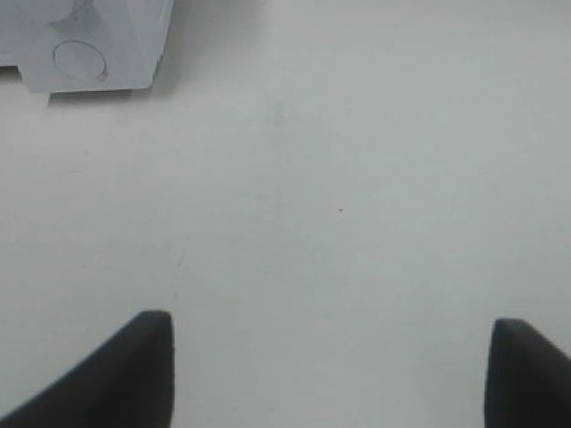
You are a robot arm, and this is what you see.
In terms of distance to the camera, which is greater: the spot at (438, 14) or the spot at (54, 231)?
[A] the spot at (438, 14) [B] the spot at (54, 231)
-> A
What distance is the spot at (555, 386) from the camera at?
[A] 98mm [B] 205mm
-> A
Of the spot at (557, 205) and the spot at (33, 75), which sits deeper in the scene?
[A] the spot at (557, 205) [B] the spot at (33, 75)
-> B
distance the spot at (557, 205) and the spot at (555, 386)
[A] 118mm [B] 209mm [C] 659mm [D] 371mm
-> D
